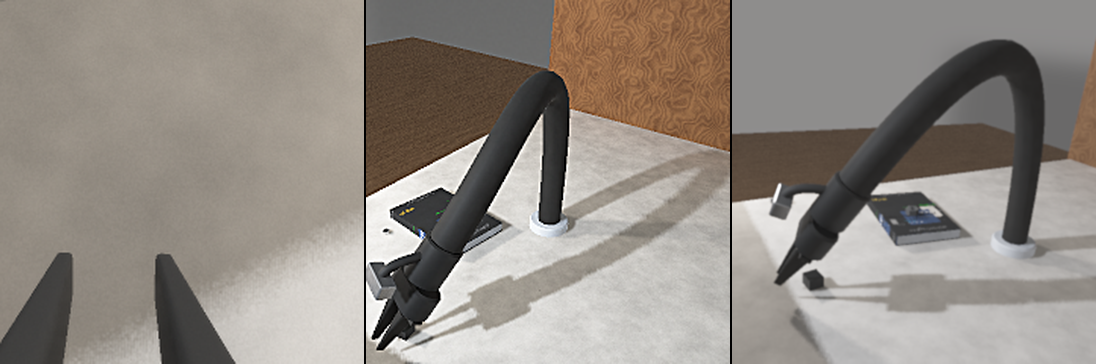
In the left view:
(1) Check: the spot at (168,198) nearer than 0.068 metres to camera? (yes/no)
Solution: no
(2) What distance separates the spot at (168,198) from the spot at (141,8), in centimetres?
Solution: That's roughly 6.7 centimetres.
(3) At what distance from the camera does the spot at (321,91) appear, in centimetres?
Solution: 18.1 centimetres, roughly.
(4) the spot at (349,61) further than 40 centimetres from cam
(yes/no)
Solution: no
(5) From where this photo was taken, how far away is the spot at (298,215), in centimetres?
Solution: The camera is 16.8 centimetres from the spot at (298,215).
